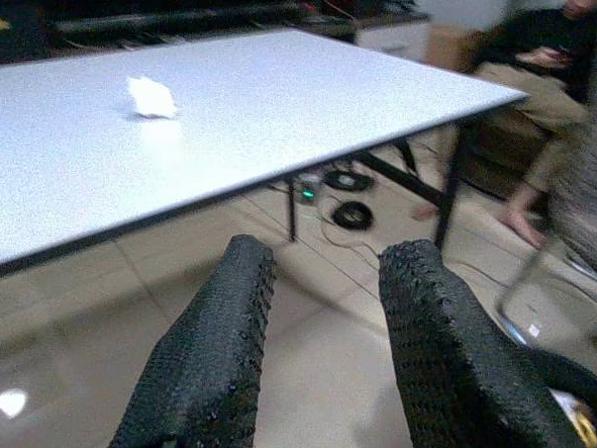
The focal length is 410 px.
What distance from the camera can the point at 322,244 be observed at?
133.5cm

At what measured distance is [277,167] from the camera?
0.45 metres

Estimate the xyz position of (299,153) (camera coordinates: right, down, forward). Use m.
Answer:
(0.001, -0.081, 0.472)

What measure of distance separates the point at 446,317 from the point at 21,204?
1.445 feet

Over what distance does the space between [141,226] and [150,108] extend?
25.3 centimetres

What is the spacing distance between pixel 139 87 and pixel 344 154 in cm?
30.0

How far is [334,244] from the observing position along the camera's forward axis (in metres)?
1.33

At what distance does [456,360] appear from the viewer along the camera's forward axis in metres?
0.07

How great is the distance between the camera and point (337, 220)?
141.6 centimetres

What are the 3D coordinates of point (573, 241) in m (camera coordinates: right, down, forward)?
(0.553, 0.035, 0.823)

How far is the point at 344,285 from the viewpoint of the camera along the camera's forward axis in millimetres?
1175

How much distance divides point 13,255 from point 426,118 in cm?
49.8

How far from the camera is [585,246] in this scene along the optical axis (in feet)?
2.63

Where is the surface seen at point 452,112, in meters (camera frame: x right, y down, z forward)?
(0.220, -0.159, 0.585)

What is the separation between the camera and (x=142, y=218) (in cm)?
37.8

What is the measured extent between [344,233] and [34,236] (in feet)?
3.57

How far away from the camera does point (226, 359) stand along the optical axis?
0.204 ft

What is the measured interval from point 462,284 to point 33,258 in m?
0.37
